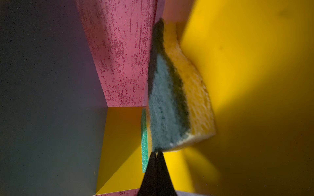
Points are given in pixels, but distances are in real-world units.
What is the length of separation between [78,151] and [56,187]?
5.0 centimetres

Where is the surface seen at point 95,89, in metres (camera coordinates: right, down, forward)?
(-0.127, -0.014, 0.235)

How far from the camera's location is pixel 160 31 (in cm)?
9.6

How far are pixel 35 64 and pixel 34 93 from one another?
23 mm

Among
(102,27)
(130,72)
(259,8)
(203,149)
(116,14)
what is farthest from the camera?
(130,72)

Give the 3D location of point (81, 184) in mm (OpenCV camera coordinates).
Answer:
(-115, 128, 171)

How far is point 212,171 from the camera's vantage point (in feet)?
0.203

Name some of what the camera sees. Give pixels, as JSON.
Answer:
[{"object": "dark green wavy sponge", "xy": [168, 108]}]

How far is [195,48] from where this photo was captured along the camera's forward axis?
0.247 ft

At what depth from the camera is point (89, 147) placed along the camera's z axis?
20.4 centimetres

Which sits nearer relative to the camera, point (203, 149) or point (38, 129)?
point (203, 149)

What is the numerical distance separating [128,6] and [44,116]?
11.88 inches

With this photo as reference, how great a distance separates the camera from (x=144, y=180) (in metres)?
0.065

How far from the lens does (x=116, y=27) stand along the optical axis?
12.71 inches

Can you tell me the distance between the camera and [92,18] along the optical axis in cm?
29.5

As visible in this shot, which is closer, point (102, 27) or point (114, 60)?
point (102, 27)

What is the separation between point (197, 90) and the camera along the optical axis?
0.063m

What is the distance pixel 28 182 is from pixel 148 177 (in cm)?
9.6
